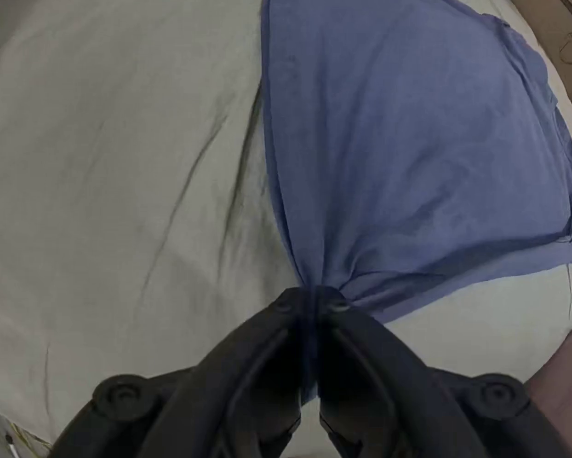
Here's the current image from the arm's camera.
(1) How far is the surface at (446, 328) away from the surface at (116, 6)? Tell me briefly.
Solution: They're about 0.440 meters apart.
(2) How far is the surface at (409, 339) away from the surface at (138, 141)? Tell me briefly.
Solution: They're about 0.246 meters apart.
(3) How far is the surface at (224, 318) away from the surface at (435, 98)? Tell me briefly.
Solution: They're about 0.269 meters apart.
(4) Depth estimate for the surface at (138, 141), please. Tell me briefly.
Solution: Roughly 0.154 meters.
